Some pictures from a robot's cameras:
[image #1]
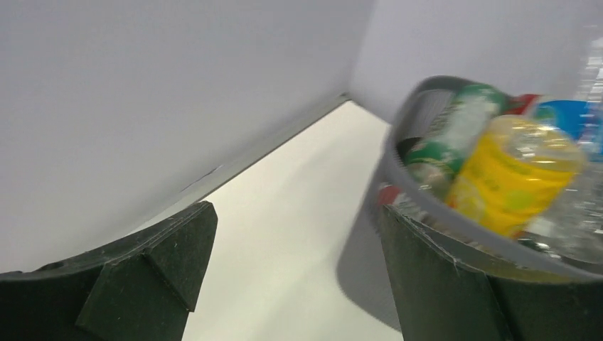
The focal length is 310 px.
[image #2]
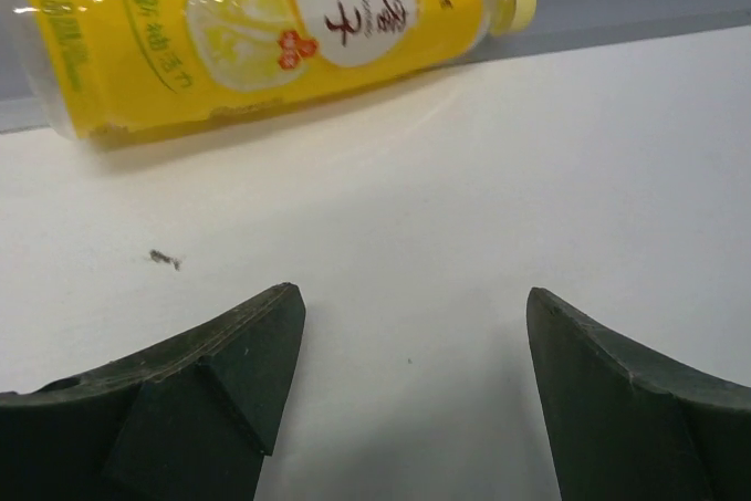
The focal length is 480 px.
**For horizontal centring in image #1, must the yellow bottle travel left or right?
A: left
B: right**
A

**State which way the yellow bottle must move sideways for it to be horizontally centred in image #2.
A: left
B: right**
B

